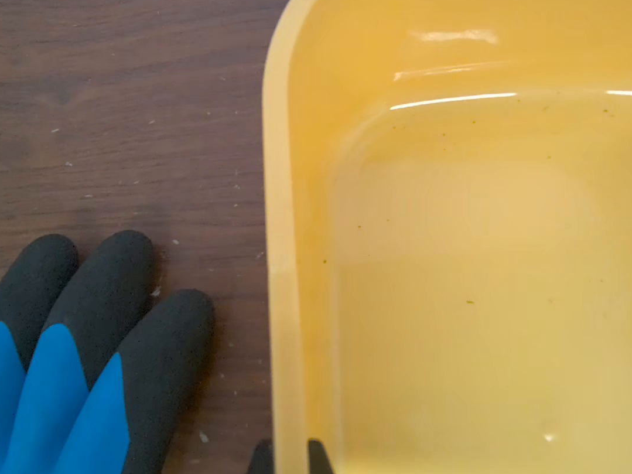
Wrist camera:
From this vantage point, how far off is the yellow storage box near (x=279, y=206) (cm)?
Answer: 8.4
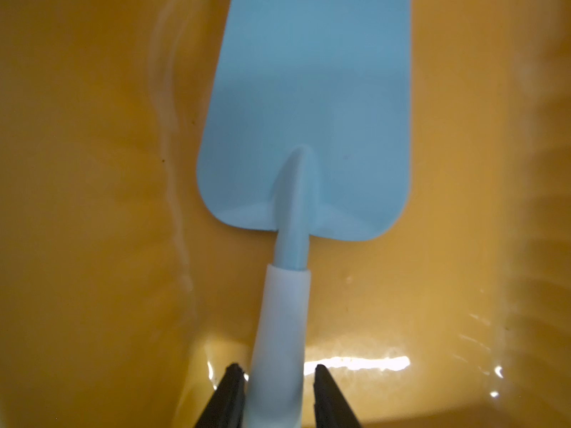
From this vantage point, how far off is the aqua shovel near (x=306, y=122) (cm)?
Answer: 9.0
